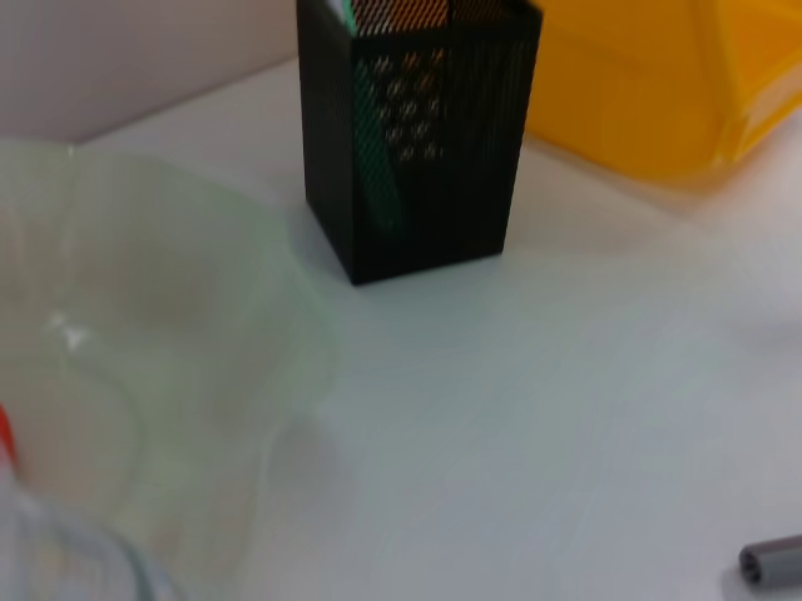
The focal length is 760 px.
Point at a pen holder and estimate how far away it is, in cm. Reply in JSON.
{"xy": [420, 150], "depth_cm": 28.0}
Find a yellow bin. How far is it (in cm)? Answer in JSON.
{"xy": [653, 89], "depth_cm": 33.8}
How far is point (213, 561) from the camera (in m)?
0.222
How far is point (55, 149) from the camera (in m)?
0.287
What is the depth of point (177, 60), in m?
0.398
